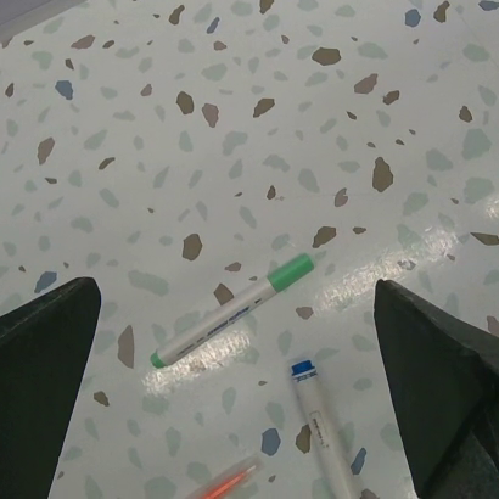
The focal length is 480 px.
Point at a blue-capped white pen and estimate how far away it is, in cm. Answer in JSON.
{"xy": [320, 414], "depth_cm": 27.8}
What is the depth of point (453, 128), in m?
0.329
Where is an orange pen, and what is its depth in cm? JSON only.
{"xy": [230, 481], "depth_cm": 28.4}
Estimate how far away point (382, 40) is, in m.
0.354
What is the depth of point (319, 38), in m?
0.362
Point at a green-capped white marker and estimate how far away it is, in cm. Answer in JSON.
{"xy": [231, 309], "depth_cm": 31.0}
